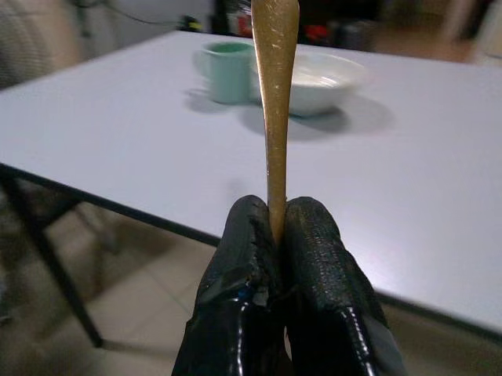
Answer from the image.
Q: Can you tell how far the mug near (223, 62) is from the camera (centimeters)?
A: about 43 centimeters
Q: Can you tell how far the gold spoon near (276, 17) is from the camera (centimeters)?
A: about 9 centimeters
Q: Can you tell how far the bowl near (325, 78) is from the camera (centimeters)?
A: about 46 centimeters
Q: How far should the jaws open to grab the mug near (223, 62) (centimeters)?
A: about 7 centimeters
